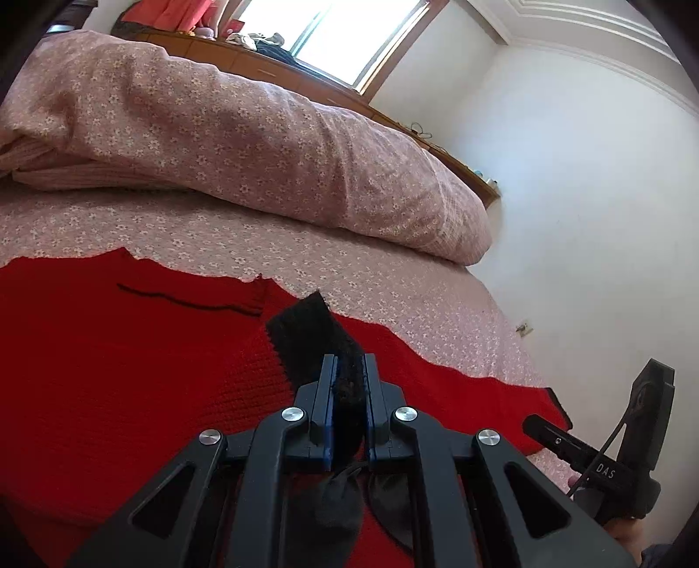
Question: What's the camera's distance to the rolled quilt at pixel (262, 131)? [mm] Answer in JSON.
Answer: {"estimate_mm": 255}

Question: What's the camera's distance to the surface at (544, 397)? [mm] Answer in JSON.
Answer: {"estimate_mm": 397}

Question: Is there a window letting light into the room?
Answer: Yes, near the top.

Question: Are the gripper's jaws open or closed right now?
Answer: The gripper looks closed, or nearly so, with dark fabric pinched between its jaws.

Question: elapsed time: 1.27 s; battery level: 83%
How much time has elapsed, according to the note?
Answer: 1.27 s

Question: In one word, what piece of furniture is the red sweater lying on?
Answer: Bed

